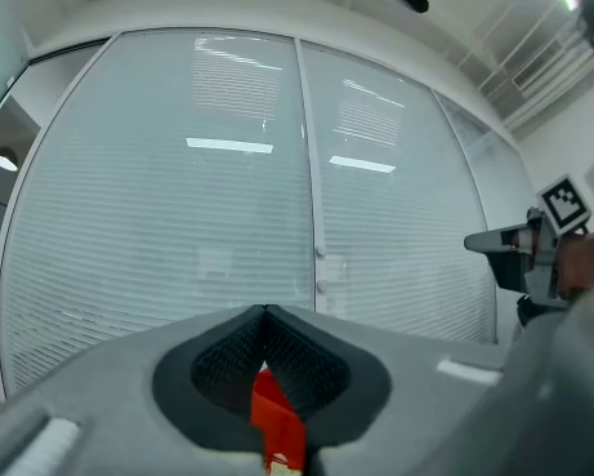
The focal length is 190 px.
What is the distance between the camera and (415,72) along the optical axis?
3.625ft

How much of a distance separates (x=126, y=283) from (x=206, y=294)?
22.0cm

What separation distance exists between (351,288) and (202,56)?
1.131 meters

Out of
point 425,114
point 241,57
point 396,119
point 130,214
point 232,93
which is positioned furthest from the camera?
point 425,114

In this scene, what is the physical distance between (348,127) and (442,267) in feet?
2.293

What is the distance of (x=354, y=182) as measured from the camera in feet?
2.206

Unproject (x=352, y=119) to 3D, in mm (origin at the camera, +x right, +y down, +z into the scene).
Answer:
(254, -504, 747)

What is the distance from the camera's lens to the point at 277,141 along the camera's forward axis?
24.13 inches

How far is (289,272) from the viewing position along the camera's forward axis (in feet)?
1.783

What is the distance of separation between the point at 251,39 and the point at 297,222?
1.032 metres

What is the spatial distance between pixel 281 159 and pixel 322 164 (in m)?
0.146

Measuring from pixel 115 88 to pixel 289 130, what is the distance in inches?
29.83

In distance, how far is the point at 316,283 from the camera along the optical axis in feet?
1.775

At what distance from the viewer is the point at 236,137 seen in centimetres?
56.6

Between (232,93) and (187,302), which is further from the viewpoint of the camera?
(232,93)

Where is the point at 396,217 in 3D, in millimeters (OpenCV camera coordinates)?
(373, -71, 701)

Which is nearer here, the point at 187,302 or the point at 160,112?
the point at 187,302

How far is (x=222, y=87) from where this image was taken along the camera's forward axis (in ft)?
1.927

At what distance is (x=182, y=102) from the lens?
52.4 cm

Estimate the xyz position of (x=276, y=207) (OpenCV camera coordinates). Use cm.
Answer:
(-6.0, -9.2, 56.7)

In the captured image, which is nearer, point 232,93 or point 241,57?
point 232,93

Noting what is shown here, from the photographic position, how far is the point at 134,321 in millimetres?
382

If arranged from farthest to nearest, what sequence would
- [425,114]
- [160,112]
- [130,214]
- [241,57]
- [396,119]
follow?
[425,114]
[396,119]
[241,57]
[160,112]
[130,214]
